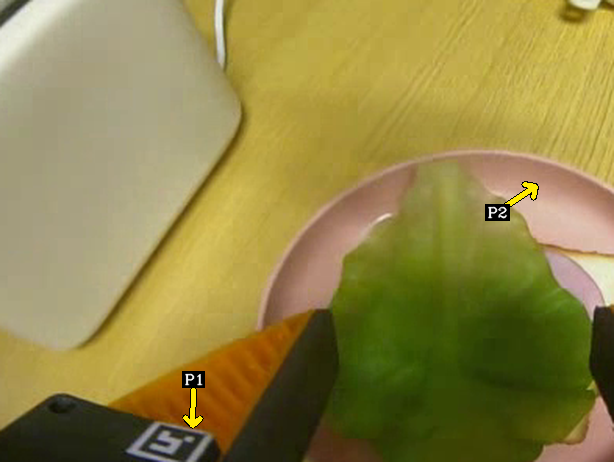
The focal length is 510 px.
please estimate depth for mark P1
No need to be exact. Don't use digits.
One hundred four millimetres.
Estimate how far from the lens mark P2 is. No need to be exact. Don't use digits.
Two hundred forty-one millimetres.
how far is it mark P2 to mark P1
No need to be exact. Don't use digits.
Two hundred ten millimetres.
